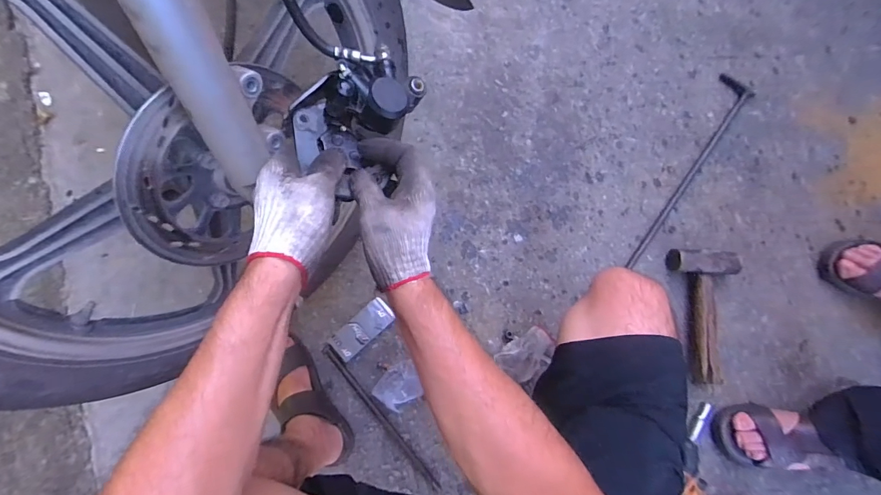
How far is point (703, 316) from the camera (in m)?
0.759
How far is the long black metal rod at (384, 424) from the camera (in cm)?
76.1
